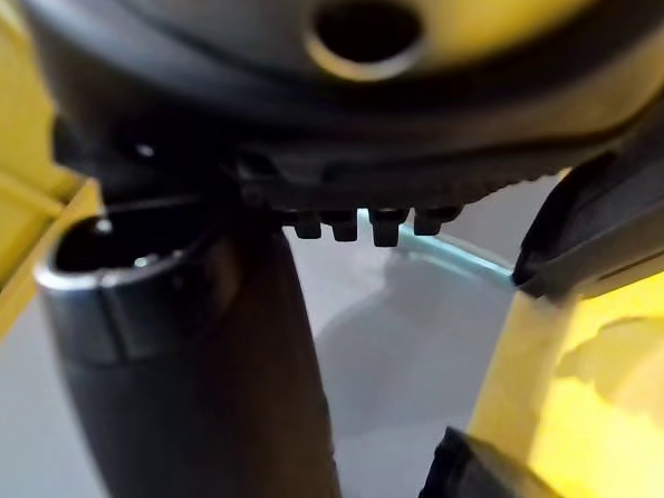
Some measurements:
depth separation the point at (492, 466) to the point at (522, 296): 3 inches
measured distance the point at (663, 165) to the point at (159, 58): 6 inches
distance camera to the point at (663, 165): 5 inches
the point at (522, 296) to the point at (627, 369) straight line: 4 inches
